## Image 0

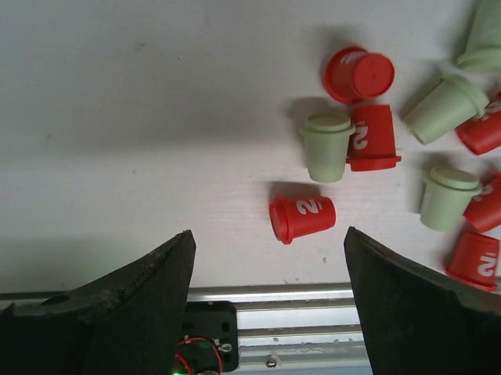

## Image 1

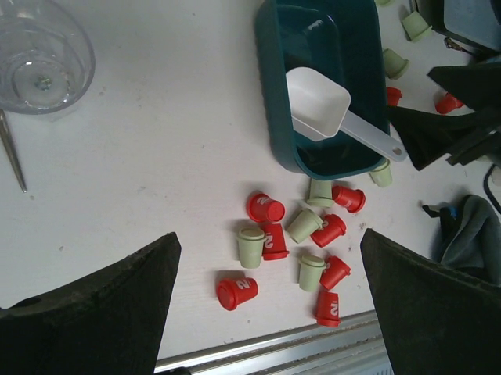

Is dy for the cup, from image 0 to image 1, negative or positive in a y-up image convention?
negative
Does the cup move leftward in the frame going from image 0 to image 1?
yes
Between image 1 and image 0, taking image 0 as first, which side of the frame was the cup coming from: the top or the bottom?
the top
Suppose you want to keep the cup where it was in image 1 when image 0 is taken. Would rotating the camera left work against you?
yes
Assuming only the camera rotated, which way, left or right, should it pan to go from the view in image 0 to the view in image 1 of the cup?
right
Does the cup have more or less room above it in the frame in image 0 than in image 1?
less
